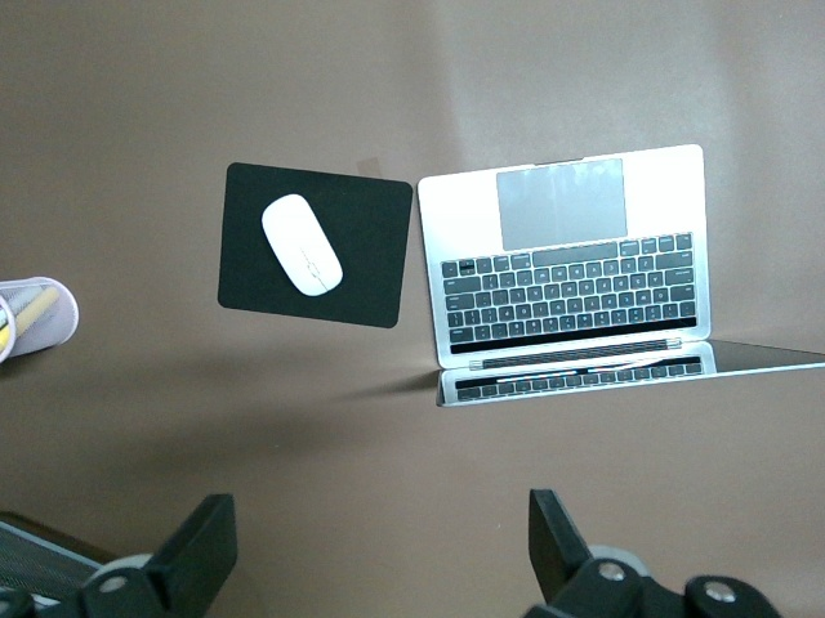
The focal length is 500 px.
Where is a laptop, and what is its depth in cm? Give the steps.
Position in the image: (569, 264)
Edges: (430, 290), (707, 259)
Apparent span = √((707 - 430)² + (290 - 259)²) = 279 px
Actual span ≈ 30.3 cm
Depth = focal length × actual span / apparent span = 500 × 30.3 / 279 = 54.3 cm
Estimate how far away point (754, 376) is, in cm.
55.8
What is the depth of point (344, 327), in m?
0.564
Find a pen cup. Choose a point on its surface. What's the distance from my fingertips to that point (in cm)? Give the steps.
Where the fingertips would meet: pixel (385, 503), depth ≈ 16.4 cm
Pen cup: pixel (39, 309), depth ≈ 52.0 cm
Ahead = object depth - fingertip depth = 52.0 - 16.4 = 35.6 cm
Right of the fingertips ≈ -38.6 cm
Down from the fingertips ≈ -6.7 cm
Total distance = √(ahead² + right² + down²) = √(35.6² + (-38.6)² + (-6.7)²) = 52.9 cm
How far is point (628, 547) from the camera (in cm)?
58.9
